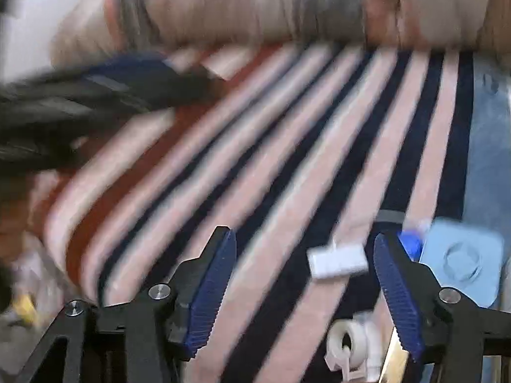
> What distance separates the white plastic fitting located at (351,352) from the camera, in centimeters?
It's about 20.5 cm away.
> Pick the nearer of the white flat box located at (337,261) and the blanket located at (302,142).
That's the white flat box.
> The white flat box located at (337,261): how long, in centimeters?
Maybe 5.3 cm.
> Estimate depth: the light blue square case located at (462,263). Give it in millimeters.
About 235 mm.
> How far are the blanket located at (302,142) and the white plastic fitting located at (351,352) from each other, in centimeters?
Close to 28.0 cm.
